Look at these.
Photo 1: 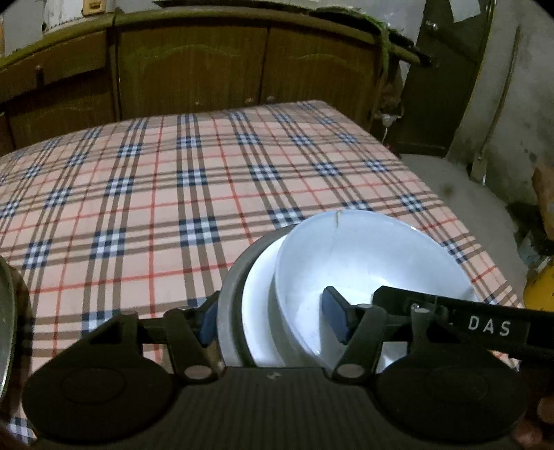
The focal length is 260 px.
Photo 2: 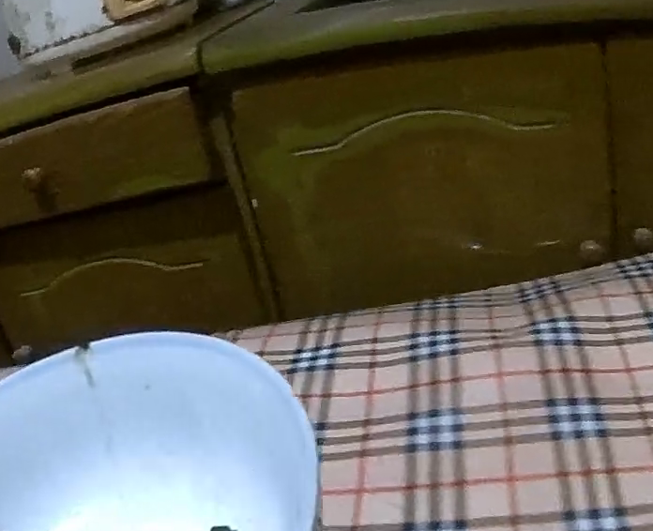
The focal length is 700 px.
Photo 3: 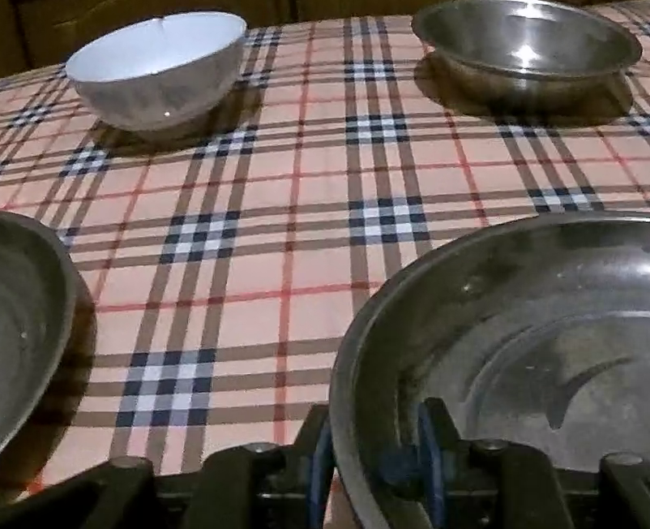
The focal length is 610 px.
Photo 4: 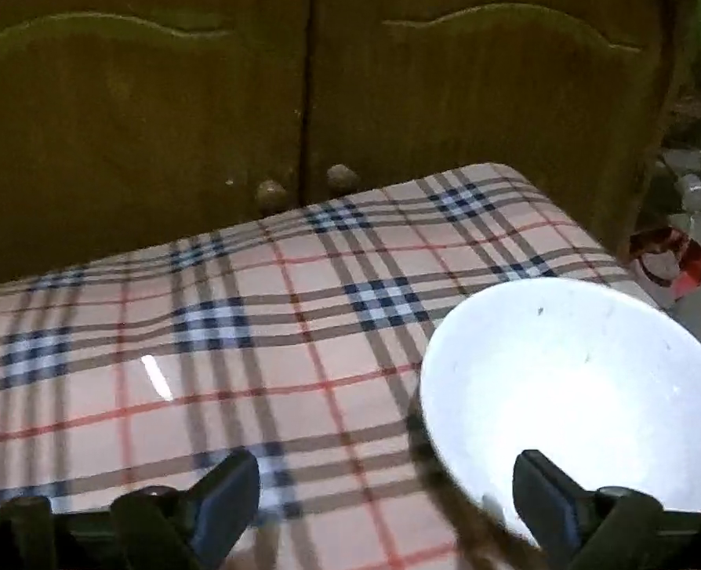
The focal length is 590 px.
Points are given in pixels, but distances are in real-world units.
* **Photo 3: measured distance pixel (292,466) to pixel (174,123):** 31.5 cm.
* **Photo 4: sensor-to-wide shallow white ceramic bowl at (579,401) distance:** 27.1 cm.
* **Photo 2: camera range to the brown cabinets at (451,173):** 67.8 cm.
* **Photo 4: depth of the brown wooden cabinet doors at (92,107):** 38.5 cm.
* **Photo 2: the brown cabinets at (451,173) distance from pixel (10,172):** 47.3 cm.
